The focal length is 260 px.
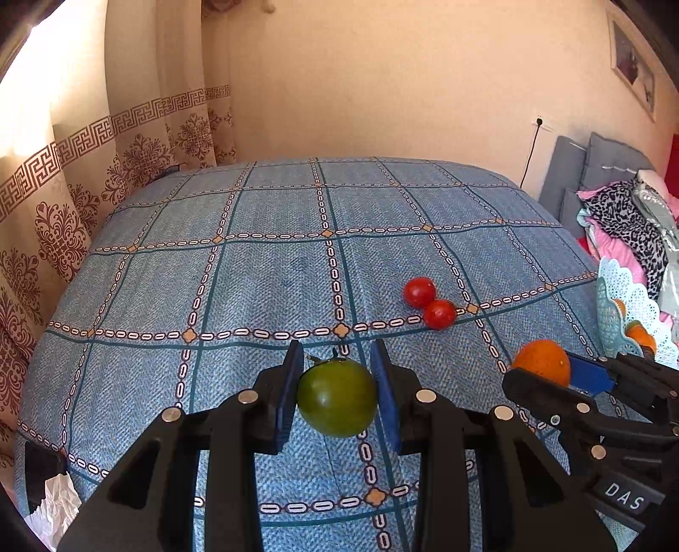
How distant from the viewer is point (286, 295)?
9.06 inches

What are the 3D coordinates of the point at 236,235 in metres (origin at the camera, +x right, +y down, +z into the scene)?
(-0.115, -0.051, 0.281)

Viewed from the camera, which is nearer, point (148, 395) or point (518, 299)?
point (148, 395)

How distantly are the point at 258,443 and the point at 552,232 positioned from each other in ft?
1.600

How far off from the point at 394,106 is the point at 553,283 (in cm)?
100.5

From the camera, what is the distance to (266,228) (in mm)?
297

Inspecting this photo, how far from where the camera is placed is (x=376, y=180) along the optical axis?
41.6 cm

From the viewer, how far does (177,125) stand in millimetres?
538

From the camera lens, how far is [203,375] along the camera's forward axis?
0.542ft

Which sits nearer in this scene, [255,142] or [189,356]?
[189,356]

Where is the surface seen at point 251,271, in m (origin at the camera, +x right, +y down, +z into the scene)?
(-0.083, -0.009, 0.246)

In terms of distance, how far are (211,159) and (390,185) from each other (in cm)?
57.8

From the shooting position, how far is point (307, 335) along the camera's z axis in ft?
0.659

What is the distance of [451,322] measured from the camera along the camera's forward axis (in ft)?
0.651

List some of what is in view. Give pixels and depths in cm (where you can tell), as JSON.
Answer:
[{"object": "orange", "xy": [541, 361], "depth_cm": 9.8}, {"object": "crumpled white tissue", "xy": [55, 510]}, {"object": "bed", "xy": [276, 276], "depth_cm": 24.6}, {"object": "green tomato", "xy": [338, 399], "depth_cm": 9.2}, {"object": "pale blue lattice basket", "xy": [611, 314]}]

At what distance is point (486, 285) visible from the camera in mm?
247

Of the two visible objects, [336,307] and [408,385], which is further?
[336,307]

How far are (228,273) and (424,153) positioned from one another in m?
1.136
